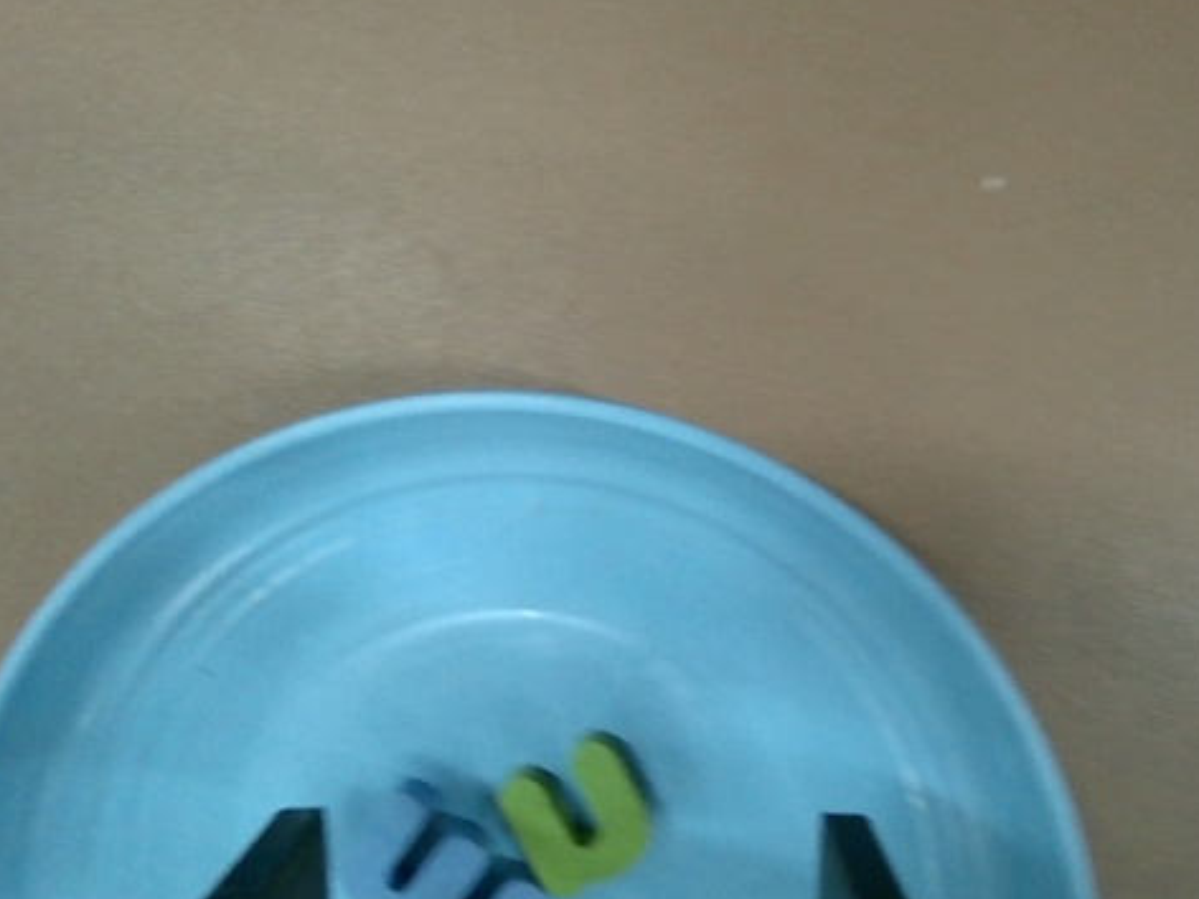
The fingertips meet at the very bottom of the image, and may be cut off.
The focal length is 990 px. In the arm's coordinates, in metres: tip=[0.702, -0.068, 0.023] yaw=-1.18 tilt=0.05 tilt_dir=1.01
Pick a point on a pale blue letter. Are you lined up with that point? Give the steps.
Pale blue letter: pixel (428, 864)
Going straight down, the gripper lands at: (578, 846)
Offset right in the image: about -0.028 m
Offset up in the image: about -0.003 m
Image right, in the arm's axes = (cos(yaw), sin(yaw)) = (cos(-1.18), sin(-1.18)) = (0.381, -0.925)
Image up, in the arm's axes = (-sin(yaw), cos(yaw)) = (0.925, 0.381)
Move = offset right * image right + offset up * image up = -0.028 * (0.381, -0.925) + (-0.003) * (0.925, 0.381) = (-0.013, 0.025) m
New position = tip + move = (0.702, -0.068) + (-0.013, 0.025) = (0.689, -0.043) m
Length of the move = sqrt((-0.013)^2 + 0.025^2) = 0.028 m
Lined up (within 0.02 m)? 0.028 >= 0.02, so no
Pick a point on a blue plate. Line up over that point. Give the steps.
Blue plate: pixel (146, 653)
Going straight down, the gripper lands at: (578, 846)
Offset right in the image: about -0.078 m
Offset up in the image: about 0.037 m
Image right, in the arm's axes = (cos(yaw), sin(yaw)) = (cos(-1.18), sin(-1.18)) = (0.381, -0.925)
Image up, in the arm's axes = (-sin(yaw), cos(yaw)) = (0.925, 0.381)
Move = offset right * image right + offset up * image up = -0.078 * (0.381, -0.925) + 0.037 * (0.925, 0.381) = (0.005, 0.086) m
New position = tip + move = (0.702, -0.068) + (0.005, 0.086) = (0.707, 0.018) m
Length of the move = sqrt(0.005^2 + 0.086^2) = 0.086 m
Lined up before moving (within 0.02 m)? 0.086 >= 0.02, so no
